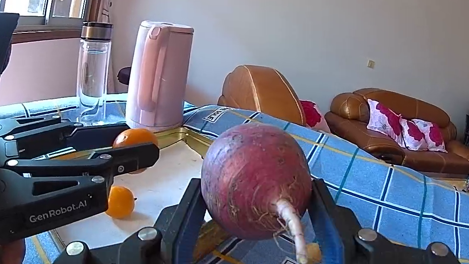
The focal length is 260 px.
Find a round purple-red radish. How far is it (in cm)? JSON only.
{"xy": [255, 173], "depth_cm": 9.2}
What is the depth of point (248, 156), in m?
0.096
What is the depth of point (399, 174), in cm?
40.5
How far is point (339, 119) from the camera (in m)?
2.489
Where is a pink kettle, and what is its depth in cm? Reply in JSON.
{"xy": [159, 73], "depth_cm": 45.9}
